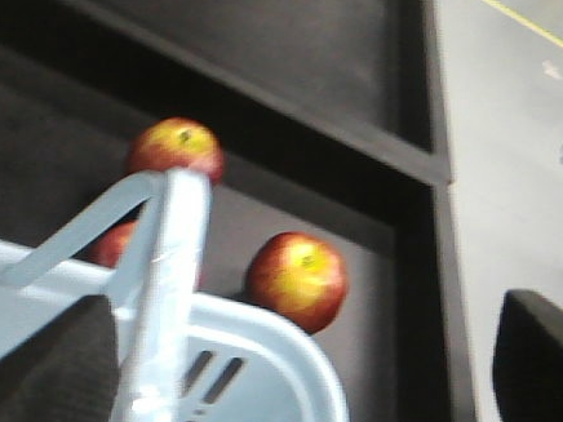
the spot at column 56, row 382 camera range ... 3.5 in
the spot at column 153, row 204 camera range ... 8.5 in
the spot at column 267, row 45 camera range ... 30.6 in
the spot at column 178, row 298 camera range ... 7.2 in
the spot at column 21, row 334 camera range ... 12.2 in
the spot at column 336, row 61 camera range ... 32.7 in
